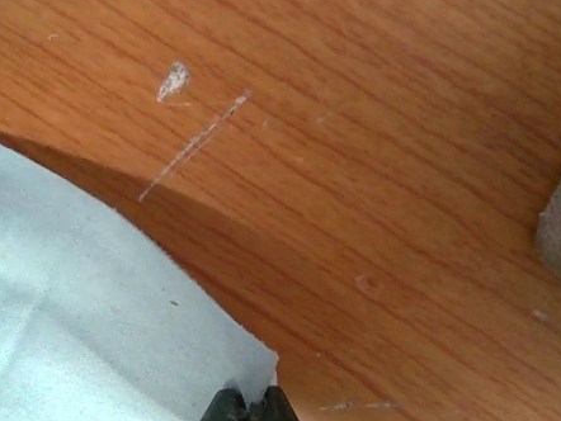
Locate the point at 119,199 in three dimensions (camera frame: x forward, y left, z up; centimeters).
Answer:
(9.8, 3.2, 0.2)

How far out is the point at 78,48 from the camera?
0.095 meters

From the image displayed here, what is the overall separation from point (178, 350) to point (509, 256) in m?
0.068

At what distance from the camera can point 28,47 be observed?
0.311 feet

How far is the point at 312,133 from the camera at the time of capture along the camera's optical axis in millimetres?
96

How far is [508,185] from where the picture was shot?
9.6 cm

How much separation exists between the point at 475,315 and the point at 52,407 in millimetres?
91

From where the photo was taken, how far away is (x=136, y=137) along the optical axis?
0.316 feet

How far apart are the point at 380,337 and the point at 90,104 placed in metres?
0.074

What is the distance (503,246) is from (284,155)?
45mm

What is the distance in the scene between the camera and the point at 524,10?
93 millimetres

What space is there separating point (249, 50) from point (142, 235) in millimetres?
41

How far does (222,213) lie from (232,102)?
0.022m

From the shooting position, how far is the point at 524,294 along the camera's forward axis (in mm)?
98

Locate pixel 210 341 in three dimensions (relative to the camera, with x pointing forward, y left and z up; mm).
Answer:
(101, 15, -27)

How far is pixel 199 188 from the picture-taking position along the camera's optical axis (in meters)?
0.097

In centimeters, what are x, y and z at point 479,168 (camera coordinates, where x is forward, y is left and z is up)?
(9.6, -3.7, 0.8)

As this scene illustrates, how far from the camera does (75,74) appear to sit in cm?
9.5
